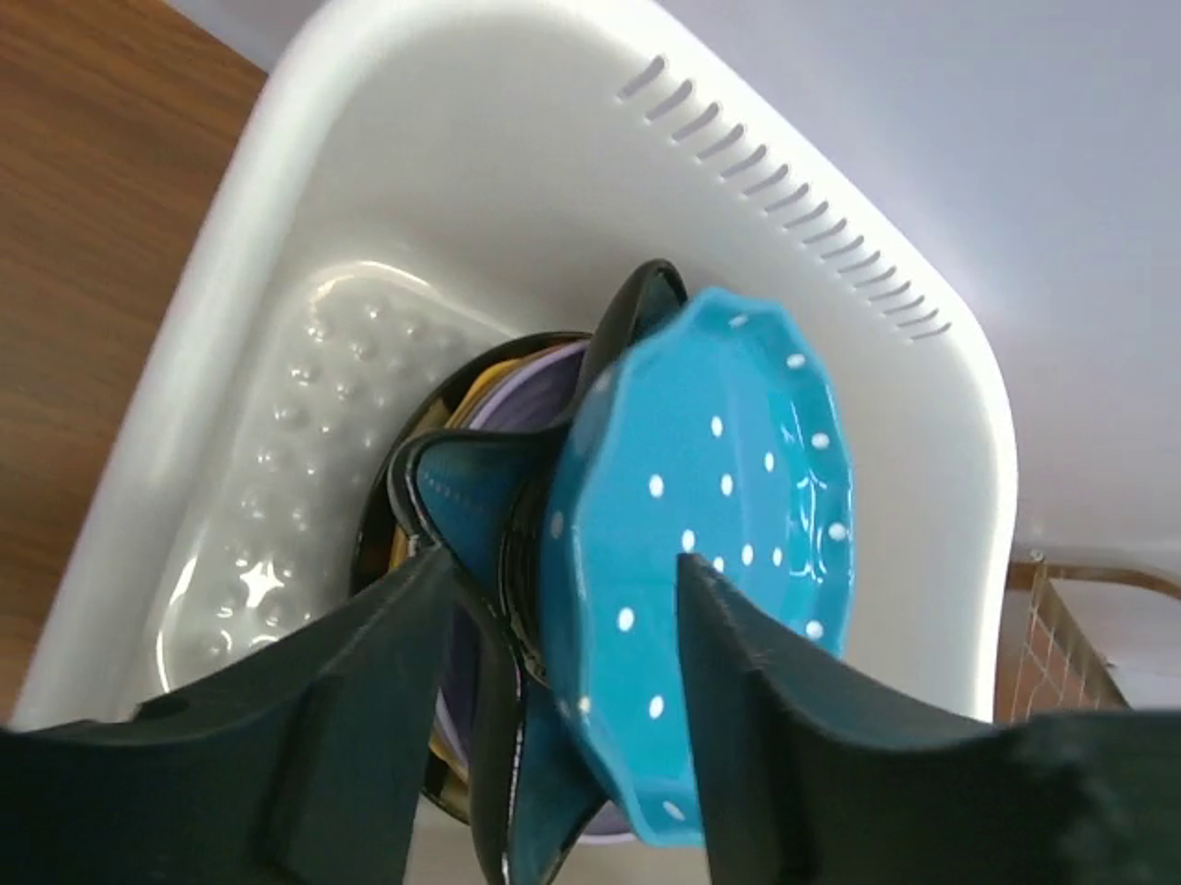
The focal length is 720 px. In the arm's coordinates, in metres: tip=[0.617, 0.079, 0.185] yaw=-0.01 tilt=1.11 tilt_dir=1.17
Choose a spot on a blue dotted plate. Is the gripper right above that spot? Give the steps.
Blue dotted plate: pixel (703, 450)
Going straight down, the gripper lands at: (313, 555)
Offset right in the picture: about 0.083 m
Offset up in the picture: about 0.035 m
Picture right, in the arm's axes = (cos(yaw), sin(yaw)) = (cos(-0.01), sin(-0.01)) = (1.000, -0.010)
Picture up, in the arm's axes = (-sin(yaw), cos(yaw)) = (0.010, 1.000)
Move = offset right * picture right + offset up * picture up = 0.083 * (1.000, -0.010) + 0.035 * (0.010, 1.000) = (0.083, 0.034) m
Target = tip + move = (0.617, 0.079) + (0.083, 0.034) = (0.700, 0.113) m
Distance to move = sqrt(0.083^2 + 0.034^2) = 0.090 m
Lined up (within 0.02 m)? 0.090 >= 0.02, so no
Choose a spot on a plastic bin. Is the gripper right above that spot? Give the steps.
Plastic bin: pixel (456, 170)
Going straight down, the gripper lands at: (313, 555)
Offset right in the picture: about 0.017 m
Offset up in the picture: about 0.130 m
Picture right, in the arm's axes = (cos(yaw), sin(yaw)) = (cos(-0.01), sin(-0.01)) = (1.000, -0.010)
Picture up, in the arm's axes = (-sin(yaw), cos(yaw)) = (0.010, 1.000)
Move = offset right * picture right + offset up * picture up = 0.017 * (1.000, -0.010) + 0.130 * (0.010, 1.000) = (0.018, 0.130) m
Target = tip + move = (0.617, 0.079) + (0.018, 0.130) = (0.635, 0.209) m
Distance to move = sqrt(0.018^2 + 0.130^2) = 0.131 m
Lined up (within 0.02 m)? 0.131 >= 0.02, so no
